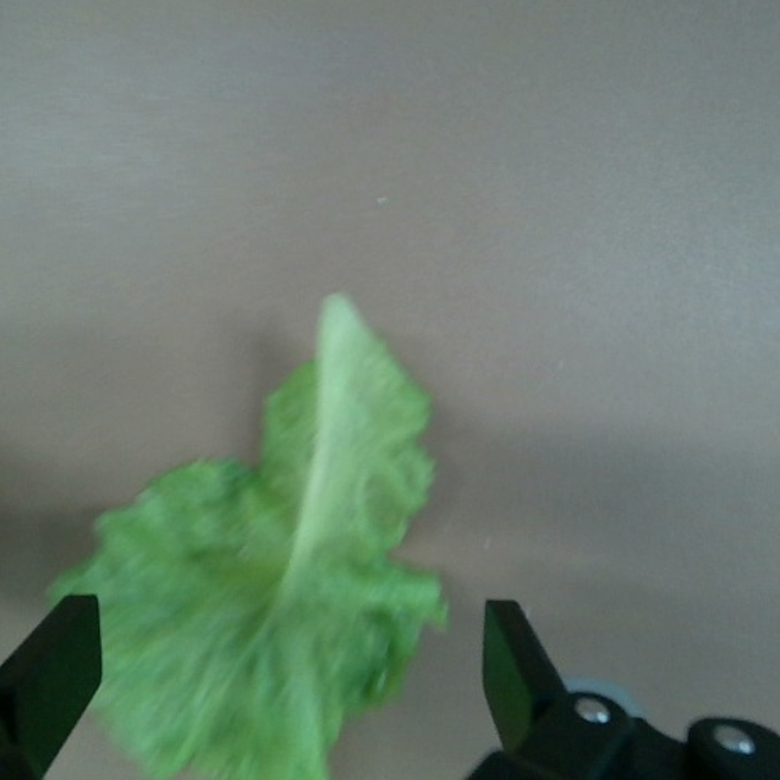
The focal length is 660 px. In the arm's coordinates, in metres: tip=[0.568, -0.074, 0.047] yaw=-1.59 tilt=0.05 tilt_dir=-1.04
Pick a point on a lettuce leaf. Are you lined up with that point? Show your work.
Lettuce leaf: at (263, 618)
Going straight down, the gripper lands at: (299, 558)
Error right in the picture ~ -0.012 m
Error up in the picture ~ -0.021 m
Picture right, in the arm's axes = (cos(yaw), sin(yaw)) = (cos(-1.59), sin(-1.59)) = (-0.019, -1.000)
Picture up, in the arm's axes = (-sin(yaw), cos(yaw)) = (1.000, -0.019)
Move = error right * picture right + error up * picture up = -0.012 * (-0.019, -1.000) + (-0.021) * (1.000, -0.019) = (-0.021, 0.012) m
Target = tip + move = (0.568, -0.074) + (-0.021, 0.012) = (0.547, -0.062) m
Distance to move = sqrt((-0.021)**2 + 0.012**2) = 0.024 m
Lined up (within 0.02 m)? 0.024 >= 0.02, so no
